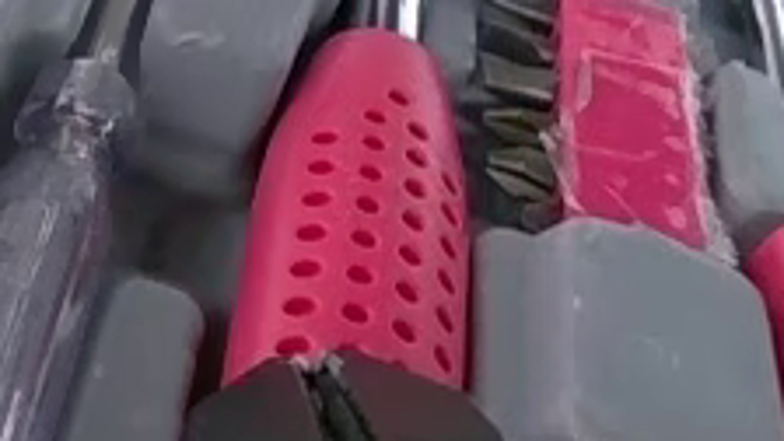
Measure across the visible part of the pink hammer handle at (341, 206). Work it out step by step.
Actual span ≈ 2.1 cm
Edges: (249, 205), (466, 208)
Apparent span = √((466 - 249)² + (208 - 205)²) = 217 px
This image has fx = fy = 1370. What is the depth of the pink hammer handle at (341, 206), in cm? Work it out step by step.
Depth = focal length · actual span / apparent span = 1370 · 2.1 / 217 = 13.3 cm
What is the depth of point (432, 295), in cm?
12.2
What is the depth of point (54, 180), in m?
0.122
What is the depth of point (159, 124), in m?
0.138
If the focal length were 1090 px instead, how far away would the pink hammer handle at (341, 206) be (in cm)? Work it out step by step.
Depth = focal length · actual span / apparent span = 1090 · 2.1 / 217 = 10.5 cm
